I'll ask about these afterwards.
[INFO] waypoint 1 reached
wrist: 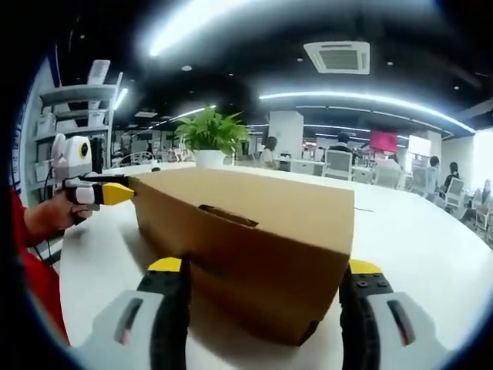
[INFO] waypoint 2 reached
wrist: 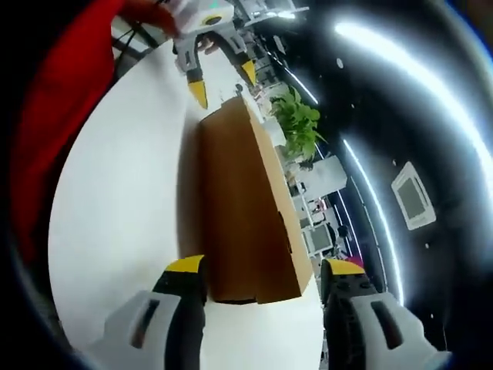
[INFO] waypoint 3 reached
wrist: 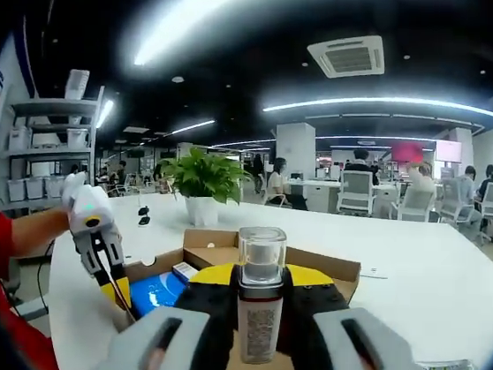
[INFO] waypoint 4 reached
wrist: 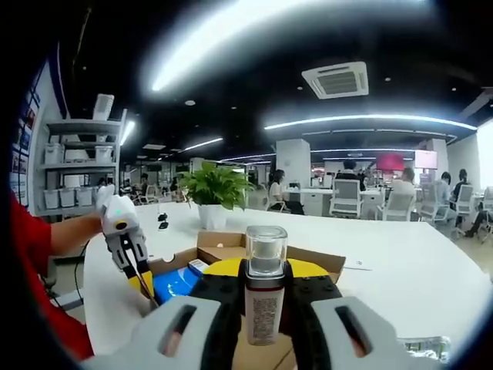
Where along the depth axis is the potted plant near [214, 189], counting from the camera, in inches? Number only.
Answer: 28.9
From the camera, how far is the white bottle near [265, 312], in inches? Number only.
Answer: 3.6
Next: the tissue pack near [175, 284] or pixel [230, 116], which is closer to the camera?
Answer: tissue pack near [175, 284]
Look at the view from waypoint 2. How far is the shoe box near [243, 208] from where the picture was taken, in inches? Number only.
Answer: 6.8
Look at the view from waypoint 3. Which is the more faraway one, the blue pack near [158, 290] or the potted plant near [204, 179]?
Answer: potted plant
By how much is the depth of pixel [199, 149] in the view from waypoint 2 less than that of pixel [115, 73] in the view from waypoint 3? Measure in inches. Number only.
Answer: 73.4
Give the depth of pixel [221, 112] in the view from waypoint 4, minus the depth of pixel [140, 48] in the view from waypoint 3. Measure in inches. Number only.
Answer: 61.8
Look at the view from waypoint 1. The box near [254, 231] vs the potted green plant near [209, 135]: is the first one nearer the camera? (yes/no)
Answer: yes
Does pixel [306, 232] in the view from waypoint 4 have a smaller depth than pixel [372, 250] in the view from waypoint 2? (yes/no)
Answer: yes
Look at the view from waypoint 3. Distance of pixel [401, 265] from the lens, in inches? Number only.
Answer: 13.4
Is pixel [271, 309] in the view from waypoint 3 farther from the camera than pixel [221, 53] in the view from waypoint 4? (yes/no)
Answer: no
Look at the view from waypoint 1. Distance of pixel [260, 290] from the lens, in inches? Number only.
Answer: 3.0
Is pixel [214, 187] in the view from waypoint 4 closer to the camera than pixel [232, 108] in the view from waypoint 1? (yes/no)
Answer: yes
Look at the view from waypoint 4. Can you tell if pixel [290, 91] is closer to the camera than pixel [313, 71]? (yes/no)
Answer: no
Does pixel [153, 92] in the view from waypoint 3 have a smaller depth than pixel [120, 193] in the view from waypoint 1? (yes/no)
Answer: no
